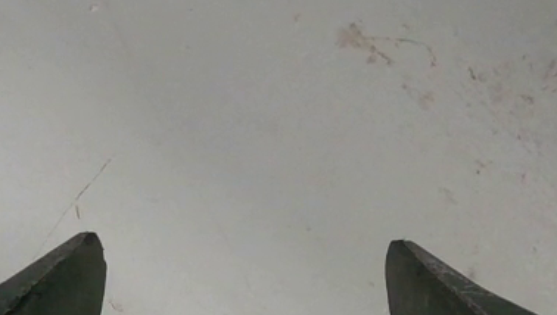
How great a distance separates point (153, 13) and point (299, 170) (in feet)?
0.29

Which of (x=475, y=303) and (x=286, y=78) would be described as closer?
(x=475, y=303)

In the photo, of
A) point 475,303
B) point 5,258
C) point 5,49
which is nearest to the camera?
point 475,303

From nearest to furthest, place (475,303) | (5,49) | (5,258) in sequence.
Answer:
(475,303) < (5,49) < (5,258)

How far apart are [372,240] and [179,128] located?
9.8 centimetres

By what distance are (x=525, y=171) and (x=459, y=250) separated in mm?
45

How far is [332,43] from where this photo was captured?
0.854 ft

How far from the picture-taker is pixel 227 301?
28.5 cm

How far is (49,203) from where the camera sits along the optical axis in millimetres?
270

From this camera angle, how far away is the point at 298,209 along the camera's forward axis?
27.6 cm

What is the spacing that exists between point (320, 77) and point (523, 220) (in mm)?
111

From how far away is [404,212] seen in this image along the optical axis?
27.9cm

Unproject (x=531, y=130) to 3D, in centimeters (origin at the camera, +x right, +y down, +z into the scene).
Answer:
(10.6, -1.1, 27.3)

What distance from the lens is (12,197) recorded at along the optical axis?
0.881ft

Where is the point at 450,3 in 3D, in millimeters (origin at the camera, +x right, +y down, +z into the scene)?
(68, -62, 259)

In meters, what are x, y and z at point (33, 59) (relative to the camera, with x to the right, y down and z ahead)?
(-0.101, -0.040, 0.255)

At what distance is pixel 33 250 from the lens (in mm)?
275

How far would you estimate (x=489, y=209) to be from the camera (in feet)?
0.92

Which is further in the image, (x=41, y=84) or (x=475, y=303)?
(x=41, y=84)

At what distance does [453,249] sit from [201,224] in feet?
0.37

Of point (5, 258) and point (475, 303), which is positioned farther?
point (5, 258)

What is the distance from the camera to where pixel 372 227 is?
0.28m

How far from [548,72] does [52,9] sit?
20.5 cm
